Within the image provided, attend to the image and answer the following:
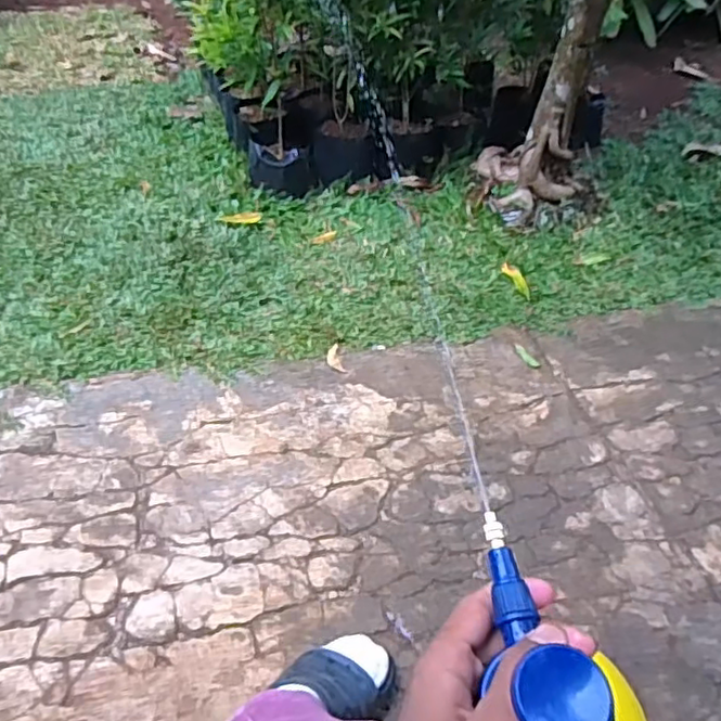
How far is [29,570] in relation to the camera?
3.054 ft

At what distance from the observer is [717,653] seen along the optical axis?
34.48 inches

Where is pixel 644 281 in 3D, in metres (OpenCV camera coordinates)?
(0.637, -0.179, 1.512)

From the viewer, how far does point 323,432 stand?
3.758ft

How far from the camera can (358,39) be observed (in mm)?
1576

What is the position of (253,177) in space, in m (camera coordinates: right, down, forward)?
(-0.281, -0.480, 1.705)

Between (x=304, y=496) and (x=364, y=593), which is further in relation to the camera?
(x=304, y=496)

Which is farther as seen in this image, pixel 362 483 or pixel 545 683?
pixel 362 483

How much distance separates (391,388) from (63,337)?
0.661m

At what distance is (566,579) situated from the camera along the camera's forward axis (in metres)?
0.956

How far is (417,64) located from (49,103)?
1.307m

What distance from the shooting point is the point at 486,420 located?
1.180m

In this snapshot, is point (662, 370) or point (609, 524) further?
point (662, 370)

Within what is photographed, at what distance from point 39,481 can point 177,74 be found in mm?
1908

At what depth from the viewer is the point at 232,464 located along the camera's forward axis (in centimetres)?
108.9

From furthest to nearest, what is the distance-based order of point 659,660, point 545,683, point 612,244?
point 612,244 > point 659,660 > point 545,683

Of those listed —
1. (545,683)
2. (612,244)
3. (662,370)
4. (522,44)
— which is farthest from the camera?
(522,44)

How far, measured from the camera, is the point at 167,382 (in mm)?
1226

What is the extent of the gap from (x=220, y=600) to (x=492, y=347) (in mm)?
720

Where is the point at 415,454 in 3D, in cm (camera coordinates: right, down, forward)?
(9.2, 15.7, 111.7)

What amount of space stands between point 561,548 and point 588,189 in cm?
100.0

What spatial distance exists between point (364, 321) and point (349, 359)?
127 mm

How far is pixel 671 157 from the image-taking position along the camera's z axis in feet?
6.486
